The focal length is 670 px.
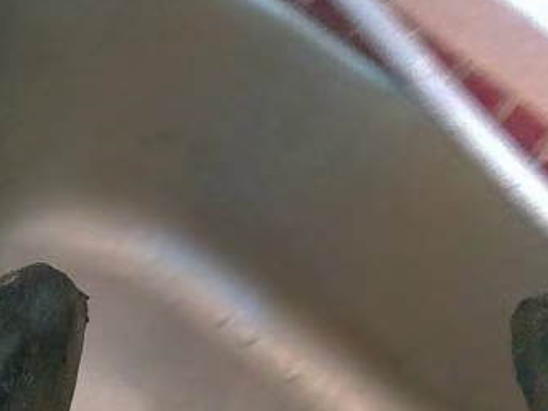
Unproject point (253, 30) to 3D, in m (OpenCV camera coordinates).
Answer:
(-0.008, -0.060, 0.232)

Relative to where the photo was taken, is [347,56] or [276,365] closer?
[347,56]

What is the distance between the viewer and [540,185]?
0.22 m

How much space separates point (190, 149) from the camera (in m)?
0.27

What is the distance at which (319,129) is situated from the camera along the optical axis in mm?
240

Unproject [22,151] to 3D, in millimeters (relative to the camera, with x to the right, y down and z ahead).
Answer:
(-98, -21, 251)

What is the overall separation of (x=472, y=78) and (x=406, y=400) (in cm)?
14.6

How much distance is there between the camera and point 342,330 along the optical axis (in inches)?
11.60

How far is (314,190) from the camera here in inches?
10.05

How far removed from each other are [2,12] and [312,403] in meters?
0.21

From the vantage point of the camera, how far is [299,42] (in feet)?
0.75

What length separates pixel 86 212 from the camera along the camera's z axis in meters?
0.29

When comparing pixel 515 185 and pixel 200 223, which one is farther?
pixel 200 223

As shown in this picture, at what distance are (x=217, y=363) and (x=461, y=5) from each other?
18.4 cm

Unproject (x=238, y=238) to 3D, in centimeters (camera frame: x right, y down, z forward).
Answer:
(-1.6, 1.5, 29.3)

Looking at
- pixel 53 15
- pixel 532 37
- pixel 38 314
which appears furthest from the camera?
pixel 532 37

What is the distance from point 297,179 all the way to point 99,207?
94 mm

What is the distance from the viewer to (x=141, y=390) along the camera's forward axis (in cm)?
27.9

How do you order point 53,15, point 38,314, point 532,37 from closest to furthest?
1. point 38,314
2. point 53,15
3. point 532,37

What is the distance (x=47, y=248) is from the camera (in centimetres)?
28.0

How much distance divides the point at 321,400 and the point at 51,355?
0.24 m

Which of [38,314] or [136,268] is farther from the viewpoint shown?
[136,268]

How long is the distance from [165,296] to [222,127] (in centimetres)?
8.6
